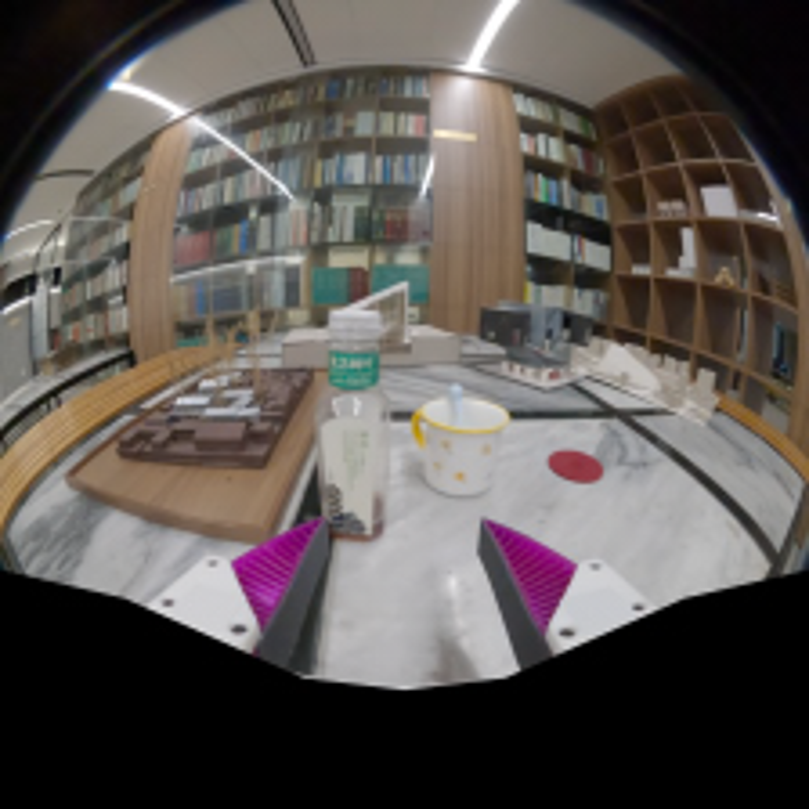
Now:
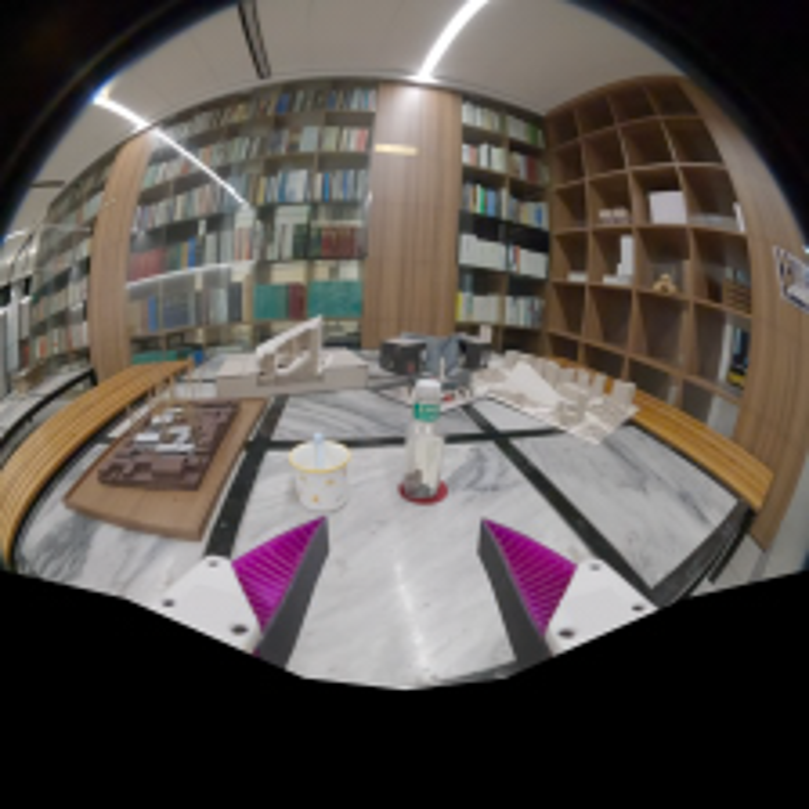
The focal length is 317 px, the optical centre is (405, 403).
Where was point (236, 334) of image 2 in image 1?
[293, 319]
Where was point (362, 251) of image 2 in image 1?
[428, 235]
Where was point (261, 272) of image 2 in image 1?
[320, 255]
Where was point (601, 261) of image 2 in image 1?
[662, 254]
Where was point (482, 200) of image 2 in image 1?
[544, 189]
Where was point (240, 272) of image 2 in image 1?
[297, 255]
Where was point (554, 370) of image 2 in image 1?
[643, 355]
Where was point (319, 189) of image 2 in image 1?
[380, 172]
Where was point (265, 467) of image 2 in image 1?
hidden
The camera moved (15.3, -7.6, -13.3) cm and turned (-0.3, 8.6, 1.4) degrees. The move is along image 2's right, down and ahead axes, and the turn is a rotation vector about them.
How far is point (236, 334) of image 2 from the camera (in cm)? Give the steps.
In image 1: (293, 319)
Lens distortion: too large to triangulate
Estimated depth: about 246.4 cm
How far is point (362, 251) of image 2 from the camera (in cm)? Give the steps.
In image 1: (428, 235)
Lens distortion: too large to triangulate
Estimated depth: about 224.9 cm
